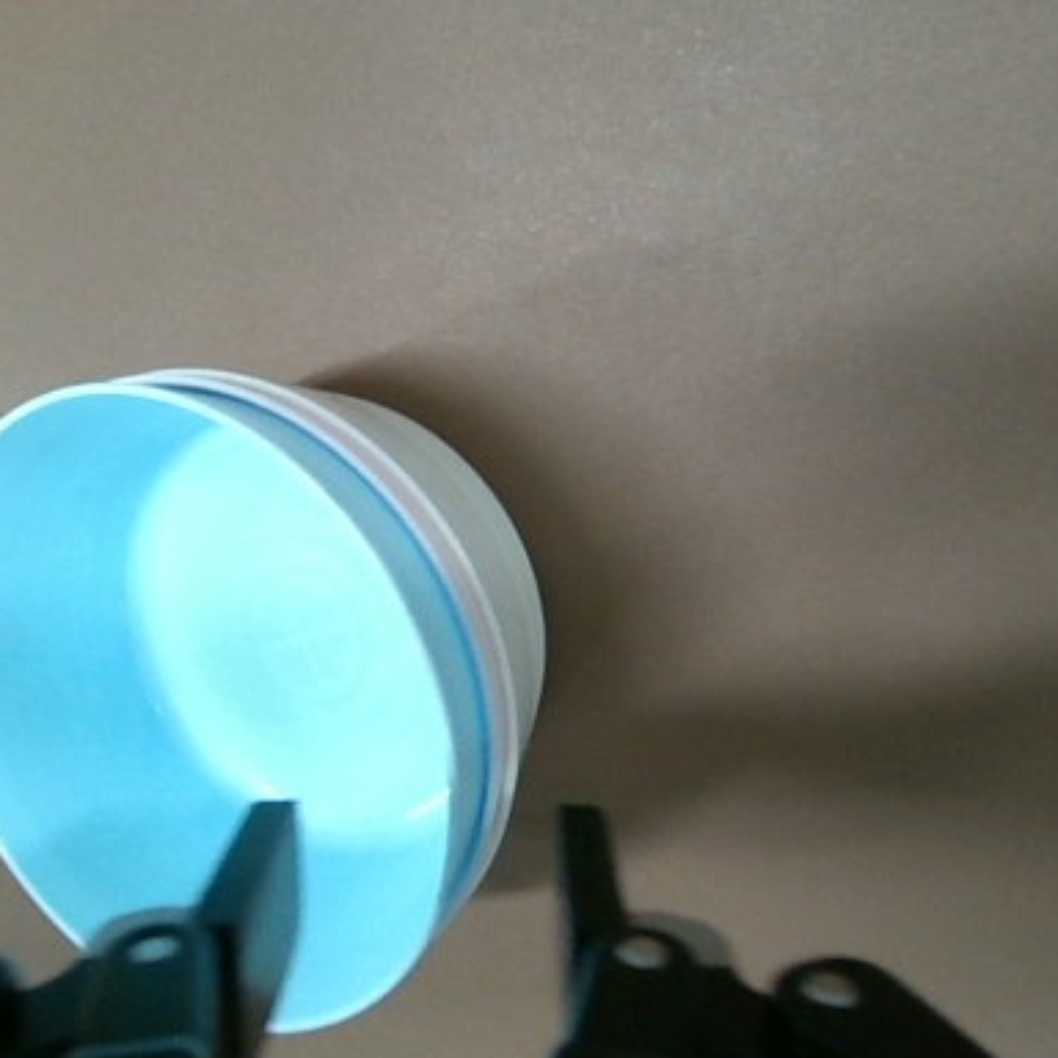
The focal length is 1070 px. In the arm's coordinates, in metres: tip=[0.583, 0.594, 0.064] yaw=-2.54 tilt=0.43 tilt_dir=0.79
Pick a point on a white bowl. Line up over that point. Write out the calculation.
White bowl: at (472, 538)
Where the gripper would land: (453, 841)
Offset right in the picture: about -0.008 m
Offset up in the picture: about 0.043 m
Picture right, in the arm's axes = (cos(yaw), sin(yaw)) = (cos(-2.54), sin(-2.54)) = (-0.824, -0.566)
Picture up, in the arm's axes = (-sin(yaw), cos(yaw)) = (0.566, -0.824)
Move = offset right * picture right + offset up * picture up = -0.008 * (-0.824, -0.566) + 0.043 * (0.566, -0.824) = (0.031, -0.031) m
New position = tip + move = (0.583, 0.594) + (0.031, -0.031) = (0.614, 0.563) m
Distance to move = sqrt(0.031^2 + (-0.031)^2) = 0.044 m
Lined up before moving (within 0.02 m)? 0.044 >= 0.02, so no
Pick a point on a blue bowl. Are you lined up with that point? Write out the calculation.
Blue bowl: at (163, 670)
Where the gripper would land: (453, 841)
Offset right in the picture: about -0.091 m
Offset up in the picture: about 0.002 m
Picture right, in the arm's axes = (cos(yaw), sin(yaw)) = (cos(-2.54), sin(-2.54)) = (-0.824, -0.566)
Picture up, in the arm's axes = (-sin(yaw), cos(yaw)) = (0.566, -0.824)
Move = offset right * picture right + offset up * picture up = -0.091 * (-0.824, -0.566) + 0.002 * (0.566, -0.824) = (0.076, 0.050) m
New position = tip + move = (0.583, 0.594) + (0.076, 0.050) = (0.659, 0.644) m
Distance to move = sqrt(0.076^2 + 0.050^2) = 0.091 m
Lined up (within 0.02 m)? 0.091 >= 0.02, so no
